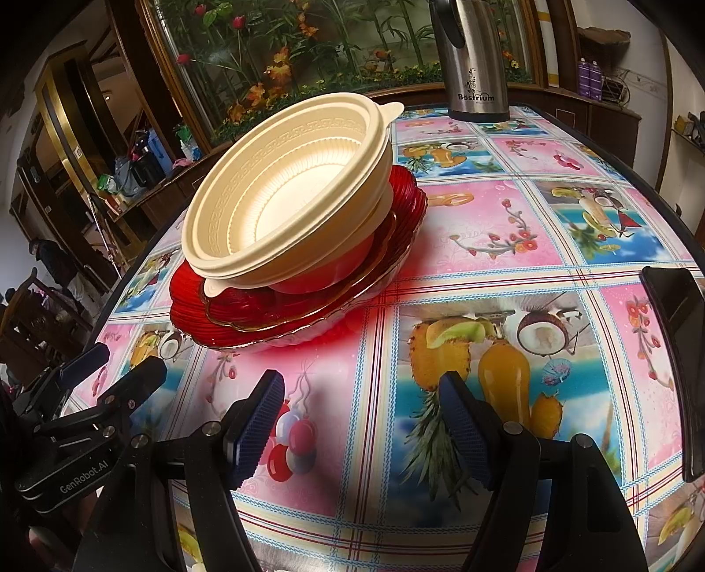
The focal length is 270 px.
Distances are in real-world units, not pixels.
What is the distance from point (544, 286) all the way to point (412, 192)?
0.108 meters

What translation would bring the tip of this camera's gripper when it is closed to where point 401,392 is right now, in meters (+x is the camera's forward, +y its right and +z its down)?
(0.004, 0.021, 0.010)

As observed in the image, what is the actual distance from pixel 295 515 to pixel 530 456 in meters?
0.110

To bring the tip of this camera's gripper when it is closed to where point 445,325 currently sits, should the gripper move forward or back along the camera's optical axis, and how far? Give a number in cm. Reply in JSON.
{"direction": "forward", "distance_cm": 2.2}

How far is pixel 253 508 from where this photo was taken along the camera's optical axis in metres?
0.105

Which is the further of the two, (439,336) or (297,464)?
(439,336)

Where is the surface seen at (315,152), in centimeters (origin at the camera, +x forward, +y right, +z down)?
(18.4, -3.4, -11.7)

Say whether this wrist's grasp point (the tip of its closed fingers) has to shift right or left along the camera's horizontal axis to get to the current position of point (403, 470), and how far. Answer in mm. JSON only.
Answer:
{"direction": "right", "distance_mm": 19}

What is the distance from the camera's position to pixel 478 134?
334 mm

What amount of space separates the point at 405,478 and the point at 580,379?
0.344 feet

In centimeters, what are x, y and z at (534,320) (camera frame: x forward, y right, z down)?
(13.5, 10.3, 1.1)

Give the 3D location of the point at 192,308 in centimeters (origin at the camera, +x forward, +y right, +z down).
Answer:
(16.8, -12.0, 0.4)

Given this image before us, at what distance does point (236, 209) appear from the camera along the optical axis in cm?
18.6

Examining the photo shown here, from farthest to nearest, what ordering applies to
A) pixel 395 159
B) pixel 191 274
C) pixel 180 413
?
pixel 395 159, pixel 191 274, pixel 180 413

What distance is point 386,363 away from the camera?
146 millimetres

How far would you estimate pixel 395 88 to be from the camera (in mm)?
941

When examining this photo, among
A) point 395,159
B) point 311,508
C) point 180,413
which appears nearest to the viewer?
point 311,508

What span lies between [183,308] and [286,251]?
0.111 metres

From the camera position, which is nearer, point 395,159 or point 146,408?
point 146,408

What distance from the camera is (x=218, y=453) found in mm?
63

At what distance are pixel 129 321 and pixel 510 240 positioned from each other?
1.434 feet

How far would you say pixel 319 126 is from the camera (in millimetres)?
169

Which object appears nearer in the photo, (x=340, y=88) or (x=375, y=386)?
(x=375, y=386)

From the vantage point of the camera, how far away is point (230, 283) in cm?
13.1

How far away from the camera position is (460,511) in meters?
0.086

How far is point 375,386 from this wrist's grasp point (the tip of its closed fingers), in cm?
1.5

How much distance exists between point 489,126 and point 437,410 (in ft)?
1.542
